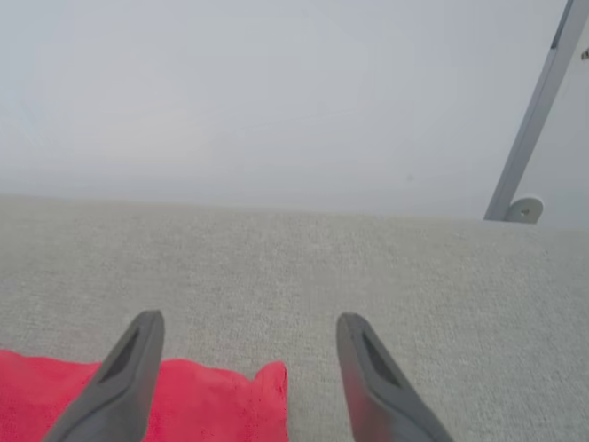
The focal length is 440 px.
How much is the distance from point <225, 32> to point <460, 8>?
A) 69.5cm
B) 22.4cm
C) 39.4cm
Answer: B)
How far away does point <42, 319> sit from the point where this was shot?
A) 48.1cm
B) 26.4cm
C) 14.5cm
Answer: B)
From this vantage point, how far off is point <460, 8>?
A) 43.9cm
B) 31.0cm
Answer: A)
camera to point <8, 349> distance pls
A) 24.4cm
B) 42.2cm
Answer: A)
Guess how far point <225, 32> is from the lens.
A) 44.4cm
B) 20.4cm
C) 96.9cm
D) 9.3cm
Answer: A)
